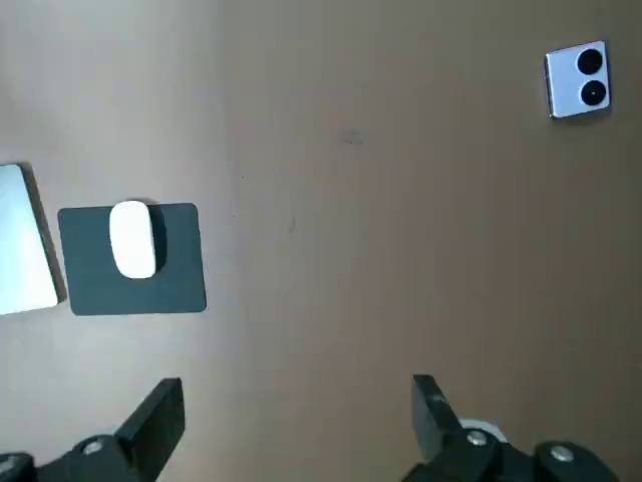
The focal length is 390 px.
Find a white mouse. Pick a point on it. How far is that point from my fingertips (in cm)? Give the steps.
Where the fingertips would meet: pixel (301, 378), depth ≈ 15.6 cm
White mouse: pixel (130, 221), depth ≈ 55.1 cm
Forward = object depth - fingertip depth = 55.1 - 15.6 = 39.5 cm
Right of the fingertips ≈ -26.4 cm
Down from the fingertips ≈ -8.5 cm
Total distance = √(forward² + right² + down²) = √(39.5² + (-26.4)² + (-8.5)²) = 48.3 cm
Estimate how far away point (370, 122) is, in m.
0.535
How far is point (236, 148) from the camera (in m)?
0.545
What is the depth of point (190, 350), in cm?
59.4
